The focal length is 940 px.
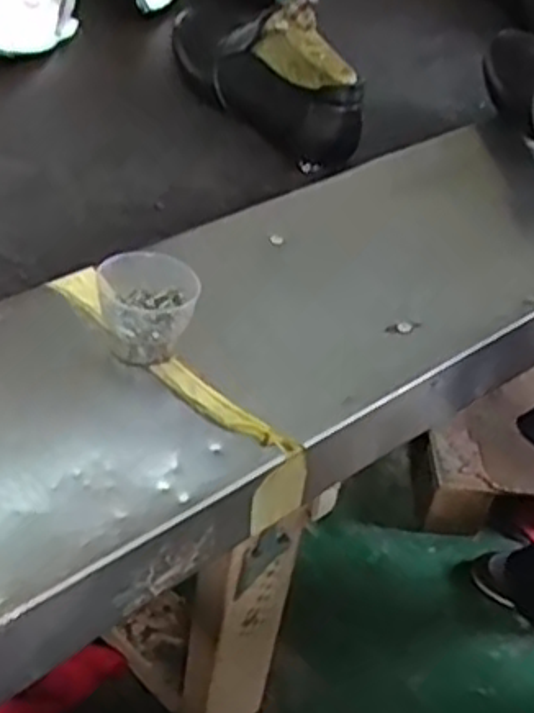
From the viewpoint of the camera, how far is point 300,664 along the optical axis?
4.070 ft

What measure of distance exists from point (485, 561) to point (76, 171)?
86.2 centimetres

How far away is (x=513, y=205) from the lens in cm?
91.6

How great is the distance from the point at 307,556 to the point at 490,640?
28.1 cm

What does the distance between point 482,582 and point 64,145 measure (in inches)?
34.14

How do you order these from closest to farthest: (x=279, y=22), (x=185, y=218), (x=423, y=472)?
(x=185, y=218), (x=279, y=22), (x=423, y=472)

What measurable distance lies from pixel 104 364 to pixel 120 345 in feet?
0.054

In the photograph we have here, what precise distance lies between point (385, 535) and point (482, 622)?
7.78 inches

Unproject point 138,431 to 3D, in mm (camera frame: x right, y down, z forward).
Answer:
(-77, 45, 559)

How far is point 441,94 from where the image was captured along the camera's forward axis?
110.6 cm

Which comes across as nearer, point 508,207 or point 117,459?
point 117,459

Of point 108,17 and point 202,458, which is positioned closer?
point 202,458

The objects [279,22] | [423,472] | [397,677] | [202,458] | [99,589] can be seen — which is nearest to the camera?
[99,589]

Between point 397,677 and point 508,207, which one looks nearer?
point 508,207

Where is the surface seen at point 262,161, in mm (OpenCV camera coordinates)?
(-5, -182, 914)

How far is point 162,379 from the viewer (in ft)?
1.957

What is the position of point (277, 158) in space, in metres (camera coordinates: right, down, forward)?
(0.009, -0.186, 0.921)

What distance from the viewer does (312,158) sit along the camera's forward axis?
91.6cm

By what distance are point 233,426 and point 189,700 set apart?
1.888 feet

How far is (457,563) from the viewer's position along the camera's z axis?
54.77 inches

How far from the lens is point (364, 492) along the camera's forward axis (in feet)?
5.462

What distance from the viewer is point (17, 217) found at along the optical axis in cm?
78.6

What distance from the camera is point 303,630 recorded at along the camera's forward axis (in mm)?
1284
